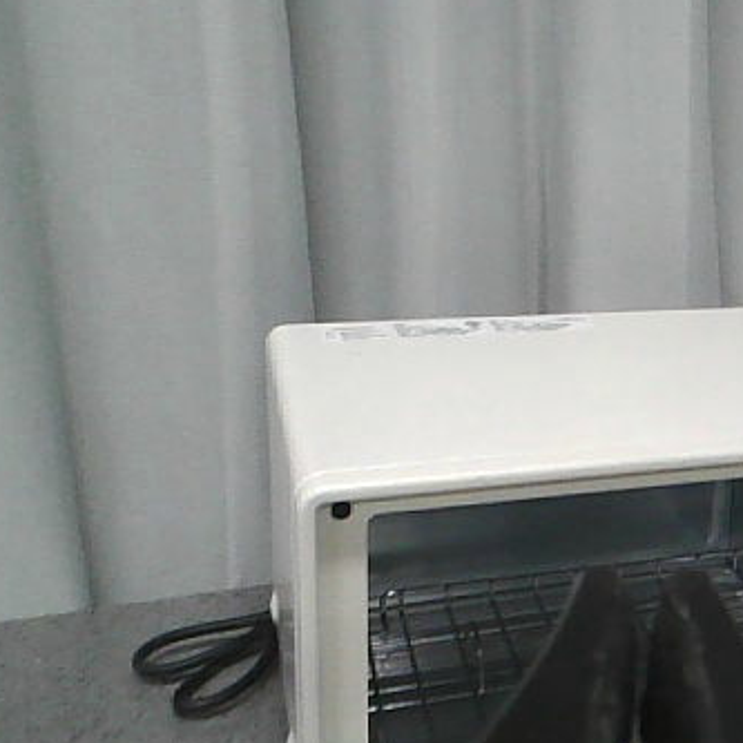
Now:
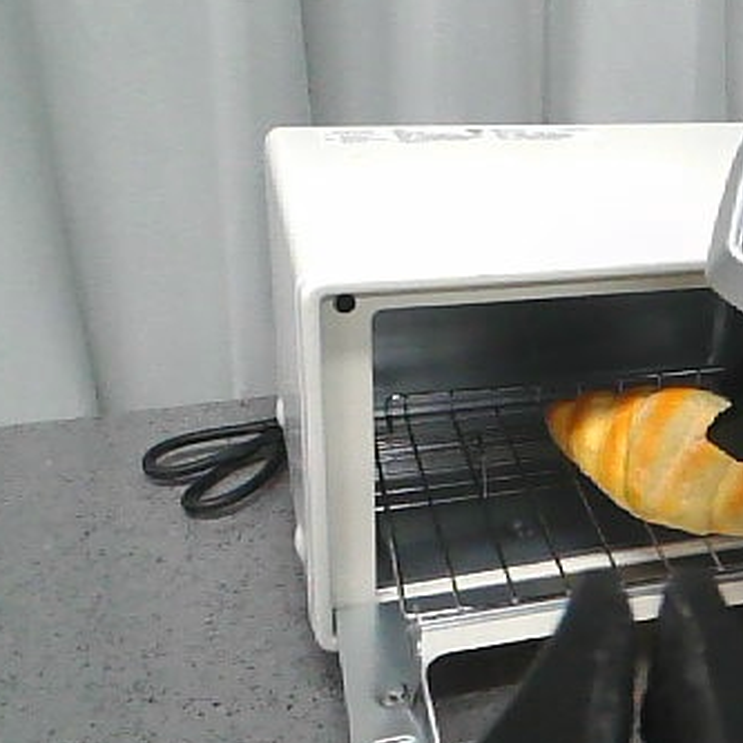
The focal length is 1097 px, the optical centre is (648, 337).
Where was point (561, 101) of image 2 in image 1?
[559, 286]
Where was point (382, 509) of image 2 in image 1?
[375, 710]
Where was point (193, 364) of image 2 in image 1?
[189, 554]
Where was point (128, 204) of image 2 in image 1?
[133, 397]
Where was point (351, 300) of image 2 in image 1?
[348, 506]
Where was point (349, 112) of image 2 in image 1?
[353, 302]
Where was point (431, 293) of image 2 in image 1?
[428, 496]
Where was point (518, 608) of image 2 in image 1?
out of view
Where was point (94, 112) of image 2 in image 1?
[105, 310]
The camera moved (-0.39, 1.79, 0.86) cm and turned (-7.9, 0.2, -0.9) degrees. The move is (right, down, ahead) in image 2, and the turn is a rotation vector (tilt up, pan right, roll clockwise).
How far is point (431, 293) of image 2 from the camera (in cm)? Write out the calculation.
Same point in image 1: (428, 496)
Lens distortion: small
Corrected for the turn = (428, 496) rotated by (7.9, -0.2, 0.9) degrees = (425, 340)
Disparity in y = 340 − 293 = 47 px
Pixels from centre = 340 − 337 = 3 px
Depth = (focal length × move down − pixels from centre × move ahead) ÷ disparity = (1097 × 1.79 − 3 × 0.86) ÷ 47 = (1963.63 − 2.58) ÷ 47 = 1961.05 ÷ 47 = 41.7 cm
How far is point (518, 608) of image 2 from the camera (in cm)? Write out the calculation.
Same point in image 1: out of view, so can't triangulate
Estimated depth ≈ 49.4 cm
